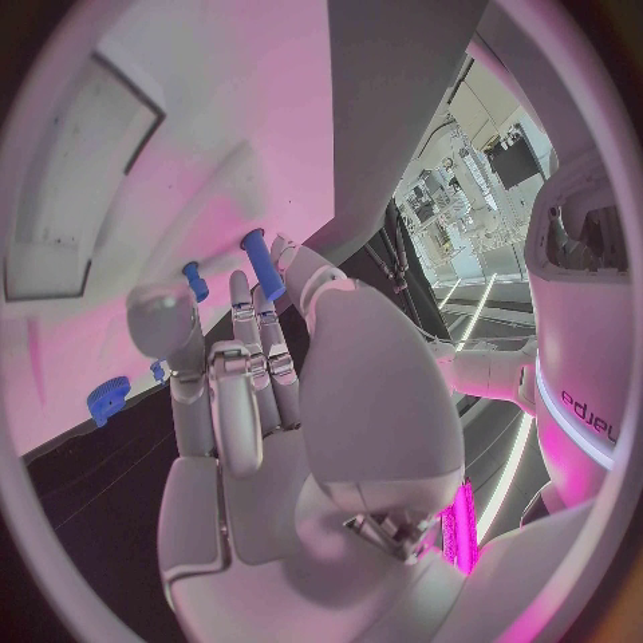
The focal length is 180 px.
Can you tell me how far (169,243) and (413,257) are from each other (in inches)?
63.82

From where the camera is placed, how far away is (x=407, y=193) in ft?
9.598

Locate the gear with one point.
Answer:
(107, 397)

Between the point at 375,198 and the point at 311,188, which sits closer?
the point at 311,188

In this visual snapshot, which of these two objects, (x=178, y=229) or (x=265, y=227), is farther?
(x=265, y=227)

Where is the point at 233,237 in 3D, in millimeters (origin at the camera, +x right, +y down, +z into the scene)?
(-59, -49, 120)

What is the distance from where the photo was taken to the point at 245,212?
10.8cm

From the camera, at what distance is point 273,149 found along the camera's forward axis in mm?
80

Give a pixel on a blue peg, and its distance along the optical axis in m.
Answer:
(264,263), 0.122 m

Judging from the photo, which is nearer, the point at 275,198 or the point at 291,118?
the point at 291,118

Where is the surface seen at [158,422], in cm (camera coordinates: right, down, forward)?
(-70.6, 36.7, 59.9)

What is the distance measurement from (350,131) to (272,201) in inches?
2.74

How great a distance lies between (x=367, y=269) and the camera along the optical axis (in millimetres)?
663

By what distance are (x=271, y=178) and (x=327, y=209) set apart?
0.107 metres

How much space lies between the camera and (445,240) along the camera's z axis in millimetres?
2871

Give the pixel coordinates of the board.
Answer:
[161, 176]

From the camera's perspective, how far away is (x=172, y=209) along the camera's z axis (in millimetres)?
64

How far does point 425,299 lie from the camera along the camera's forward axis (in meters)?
1.381

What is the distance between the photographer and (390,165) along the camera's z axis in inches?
7.35

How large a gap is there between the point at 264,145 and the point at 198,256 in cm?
7.2
